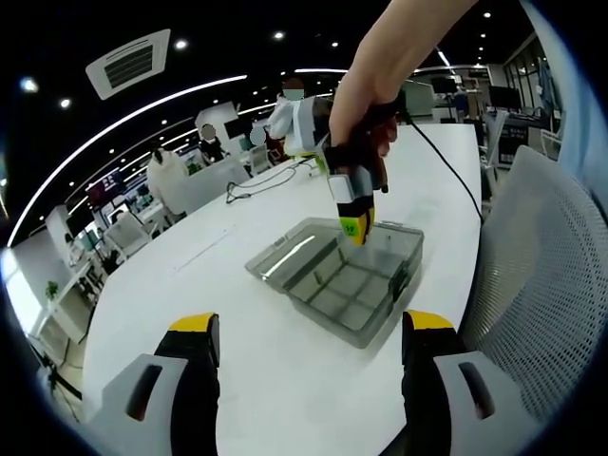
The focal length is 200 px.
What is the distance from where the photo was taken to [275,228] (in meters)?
0.483

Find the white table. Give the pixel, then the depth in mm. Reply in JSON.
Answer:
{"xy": [218, 276], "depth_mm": 375}

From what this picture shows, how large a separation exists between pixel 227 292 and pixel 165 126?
5.713m

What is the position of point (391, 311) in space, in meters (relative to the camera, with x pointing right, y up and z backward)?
(0.094, -0.096, -0.200)

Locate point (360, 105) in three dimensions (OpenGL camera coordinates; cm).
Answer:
(4.8, 11.4, -16.0)

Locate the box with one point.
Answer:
(317, 309)

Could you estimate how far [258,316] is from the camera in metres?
0.257

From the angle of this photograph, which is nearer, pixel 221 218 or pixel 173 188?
pixel 221 218

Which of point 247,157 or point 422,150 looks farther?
point 247,157

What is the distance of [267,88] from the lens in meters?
4.668

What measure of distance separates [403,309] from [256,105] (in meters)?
5.953

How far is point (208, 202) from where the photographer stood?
111.4cm

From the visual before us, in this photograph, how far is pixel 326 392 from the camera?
0.143 meters

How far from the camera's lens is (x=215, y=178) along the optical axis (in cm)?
114.3

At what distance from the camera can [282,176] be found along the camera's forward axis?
955mm

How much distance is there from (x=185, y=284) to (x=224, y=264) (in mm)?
112

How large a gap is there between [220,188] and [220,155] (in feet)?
9.503

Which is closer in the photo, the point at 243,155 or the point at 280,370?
the point at 280,370

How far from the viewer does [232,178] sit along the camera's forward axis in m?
1.199
